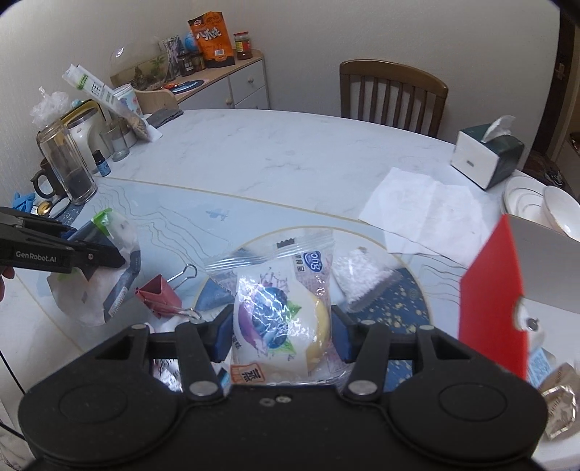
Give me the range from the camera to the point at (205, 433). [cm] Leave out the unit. 4.2
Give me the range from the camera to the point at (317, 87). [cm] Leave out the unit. 105.2
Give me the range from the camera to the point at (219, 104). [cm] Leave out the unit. 85.6
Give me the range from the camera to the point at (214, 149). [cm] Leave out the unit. 48.6
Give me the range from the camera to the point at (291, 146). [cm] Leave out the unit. 46.2
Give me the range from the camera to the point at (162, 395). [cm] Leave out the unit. 5.0
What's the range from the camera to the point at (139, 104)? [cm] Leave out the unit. 68.7
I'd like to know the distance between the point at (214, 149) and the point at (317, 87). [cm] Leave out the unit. 82.3
